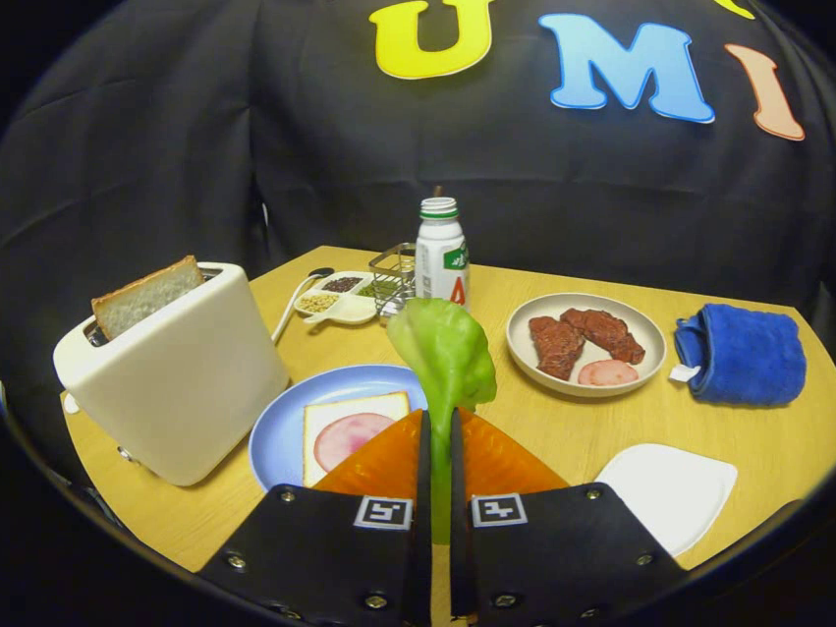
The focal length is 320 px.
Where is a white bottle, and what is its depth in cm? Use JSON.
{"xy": [441, 254], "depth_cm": 32.1}
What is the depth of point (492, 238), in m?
0.661
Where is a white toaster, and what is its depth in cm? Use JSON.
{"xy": [184, 381], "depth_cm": 17.6}
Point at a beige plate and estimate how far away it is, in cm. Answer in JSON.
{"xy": [649, 357], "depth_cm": 31.3}
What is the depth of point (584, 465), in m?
0.207
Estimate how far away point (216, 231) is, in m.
0.768
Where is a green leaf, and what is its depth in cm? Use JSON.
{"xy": [444, 357], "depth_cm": 15.6}
